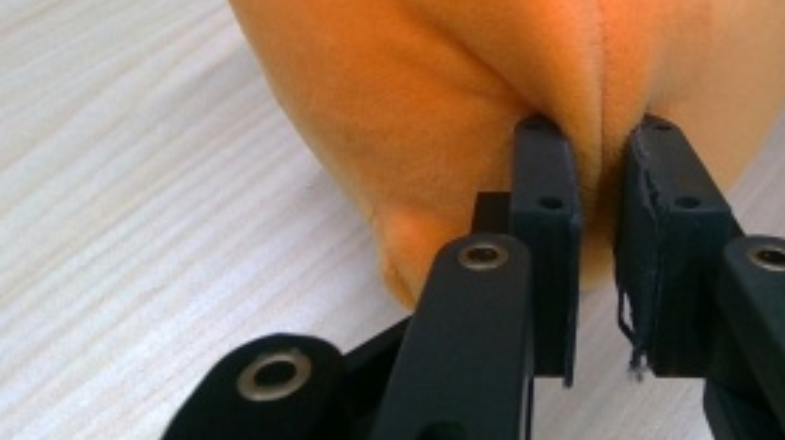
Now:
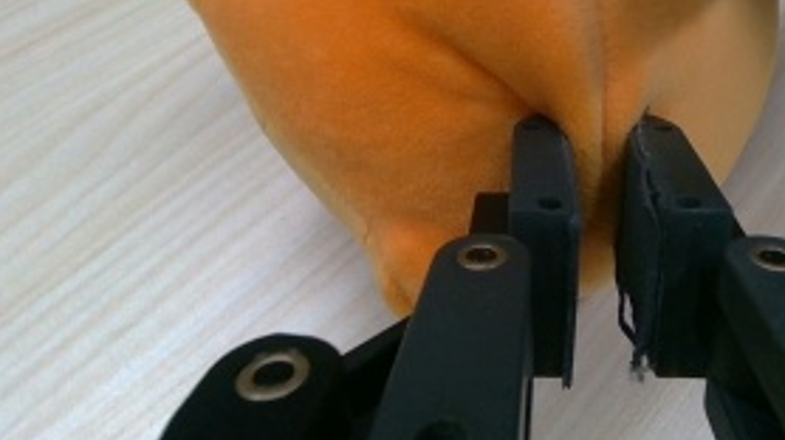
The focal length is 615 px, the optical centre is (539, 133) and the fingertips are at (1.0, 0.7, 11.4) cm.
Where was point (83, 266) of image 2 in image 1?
[110, 228]
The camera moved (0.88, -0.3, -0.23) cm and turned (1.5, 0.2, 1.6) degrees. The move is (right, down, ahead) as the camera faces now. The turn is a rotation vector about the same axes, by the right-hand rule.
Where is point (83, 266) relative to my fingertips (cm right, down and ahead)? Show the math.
Same point in image 1: (110, 228)
Lens distortion: small
Without the rotation = (110, 228) rotated by (-1.5, -0.2, -1.6) degrees = (108, 257)
Disparity in x = 108 - 83 = 25 px
Pixels from centre = 108 - 539 = -431 px
Depth = (focal length * move right - pixels from centre * move ahead) / disparity = (615 * 0.88 - (-431) * (-0.23)) / 25 = (541.2 - 99.13) / 25 = 442.07 / 25 = 17.7 cm
Right of the camera ~ -13.3 cm
Down from the camera ~ 3.9 cm
From the fingertips = (right, down, depth) - fingertips = (-13.3, 3.9, 17.7) - (1.0, 0.7, 11.4) = (-14.3, 3.2, 6.3) cm
Between the fingers? no
